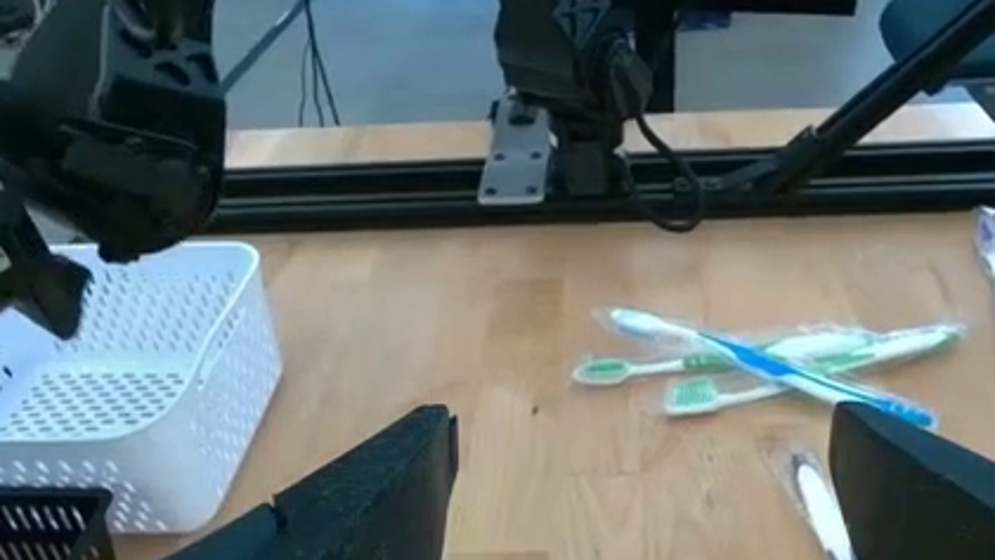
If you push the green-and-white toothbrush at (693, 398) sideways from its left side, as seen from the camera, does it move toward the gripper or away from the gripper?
Away from the gripper.
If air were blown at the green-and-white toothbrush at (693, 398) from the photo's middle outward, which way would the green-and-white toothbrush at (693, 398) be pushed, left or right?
Right.
